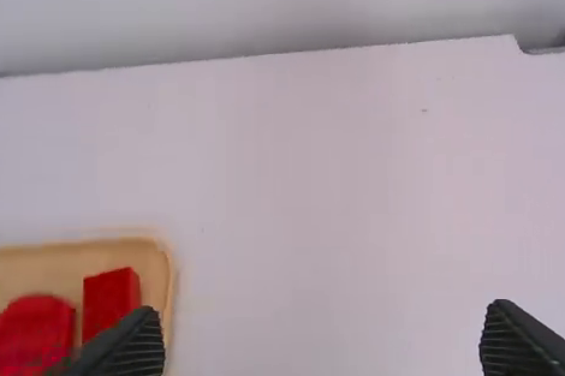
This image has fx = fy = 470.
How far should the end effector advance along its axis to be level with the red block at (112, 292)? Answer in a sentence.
Ignoring sideways offset, the red block at (112, 292) is ahead of the fingertips along the gripper's pointing direction by 0.159 metres.
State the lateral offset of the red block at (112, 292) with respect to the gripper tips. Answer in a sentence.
The TCP must translate sideways to align with the red block at (112, 292), by 0.134 metres left.
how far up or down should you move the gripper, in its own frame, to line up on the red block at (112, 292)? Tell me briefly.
The gripper should go 0.134 metres down.
